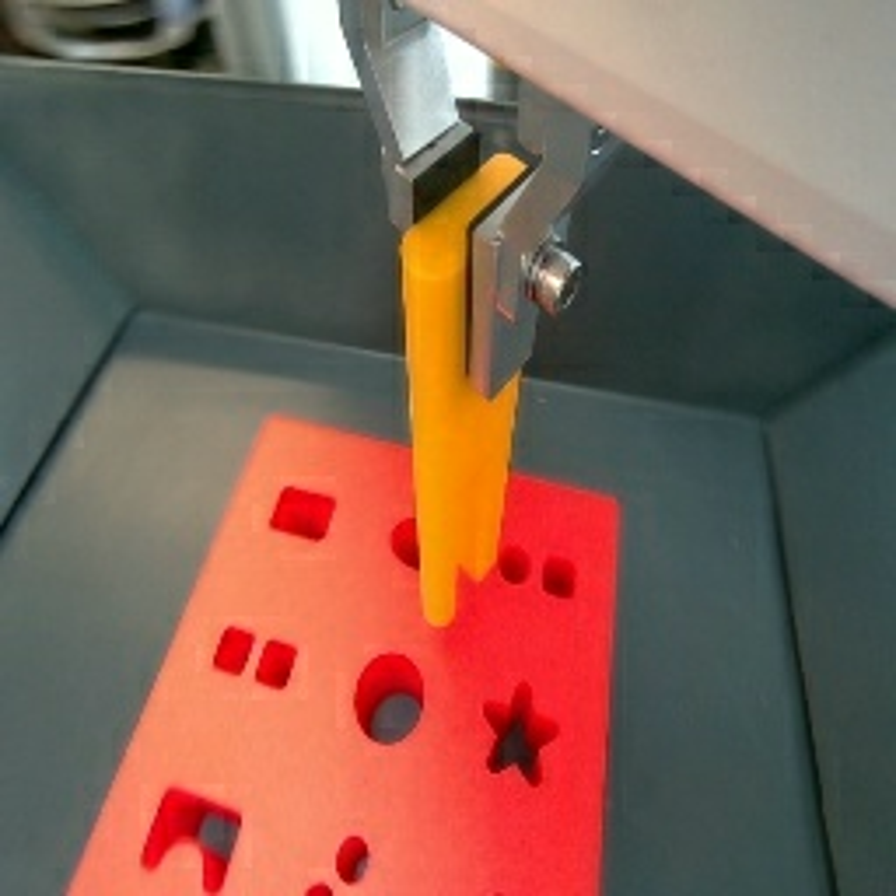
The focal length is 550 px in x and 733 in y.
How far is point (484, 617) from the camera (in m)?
0.295
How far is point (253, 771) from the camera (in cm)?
26.2
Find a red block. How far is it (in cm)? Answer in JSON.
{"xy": [302, 729], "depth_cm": 27.0}
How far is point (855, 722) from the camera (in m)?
0.289
